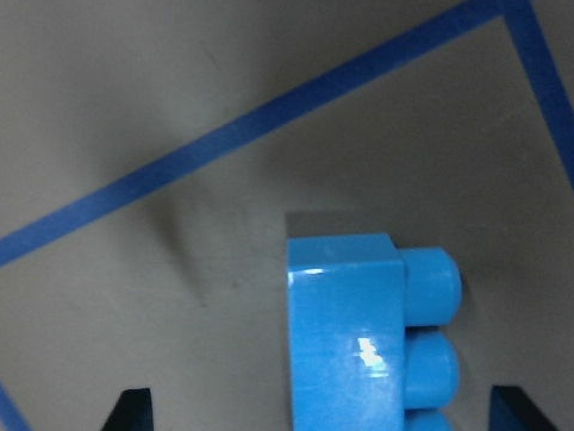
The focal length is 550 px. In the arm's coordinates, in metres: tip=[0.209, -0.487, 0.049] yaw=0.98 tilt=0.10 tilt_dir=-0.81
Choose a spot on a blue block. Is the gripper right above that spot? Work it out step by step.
Blue block: pixel (357, 289)
Going straight down, the gripper lands at: (320, 360)
Offset right in the image ≈ 0.011 m
Offset up in the image ≈ 0.024 m
Image right, in the arm's axes = (cos(yaw), sin(yaw)) = (cos(0.98), sin(0.98)) = (0.557, 0.830)
Image up, in the arm's axes = (-sin(yaw), cos(yaw)) = (-0.830, 0.557)
Move = offset right × image right + offset up × image up = 0.011 × (0.557, 0.830) + 0.024 × (-0.830, 0.557) = (-0.014, 0.022) m
Goal = tip + move = (0.209, -0.487) + (-0.014, 0.022) = (0.195, -0.465) m
Length of the move = √((-0.014)² + 0.022²) = 0.026 m
Lined up (within 0.02 m)? 0.026 ≥ 0.02, so no
